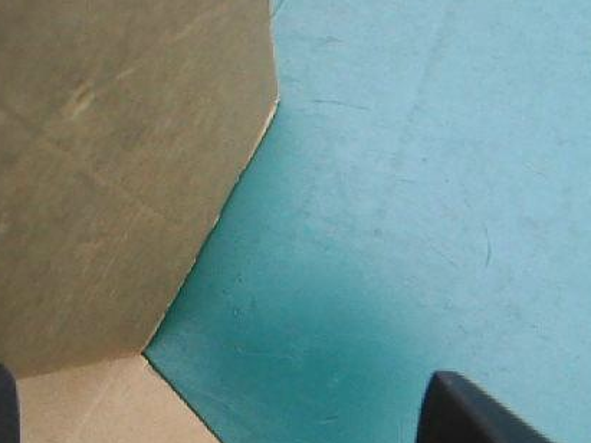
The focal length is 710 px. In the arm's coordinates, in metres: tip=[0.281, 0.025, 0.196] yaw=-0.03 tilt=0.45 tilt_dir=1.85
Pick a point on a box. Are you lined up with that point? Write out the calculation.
Box: pixel (40, 179)
Where the gripper would land: (262, 351)
Gap right in the picture ≈ -0.023 m
Gap up in the picture ≈ 0.037 m
Picture right, in the arm's axes = (cos(yaw), sin(yaw)) = (cos(-0.03), sin(-0.03)) = (1.000, -0.030)
Picture up, in the arm's axes = (-sin(yaw), cos(yaw)) = (0.030, 1.000)
Move = gap right * picture right + gap up * picture up = -0.023 * (1.000, -0.030) + 0.037 * (0.030, 1.000) = (-0.022, 0.038) m
Target = tip + move = (0.281, 0.025) + (-0.022, 0.038) = (0.259, 0.063) m
Length of the move = sqrt((-0.022)^2 + 0.038^2) = 0.044 m
Lined up (within 0.02 m)? 0.044 >= 0.02, so no
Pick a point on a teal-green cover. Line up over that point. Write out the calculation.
Teal-green cover: pixel (442, 135)
Where the gripper would land: (262, 351)
Gap right in the picture ≈ 0.059 m
Gap up in the picture ≈ 0.073 m
Picture right, in the arm's axes = (cos(yaw), sin(yaw)) = (cos(-0.03), sin(-0.03)) = (1.000, -0.030)
Picture up, in the arm's axes = (-sin(yaw), cos(yaw)) = (0.030, 1.000)
Move = gap right * picture right + gap up * picture up = 0.059 * (1.000, -0.030) + 0.073 * (0.030, 1.000) = (0.061, 0.071) m
Target = tip + move = (0.281, 0.025) + (0.061, 0.071) = (0.342, 0.096) m
Length of the move = sqrt(0.061^2 + 0.071^2) = 0.094 m
Lined up before the move (within 0.02 m)? 0.094 >= 0.02, so no
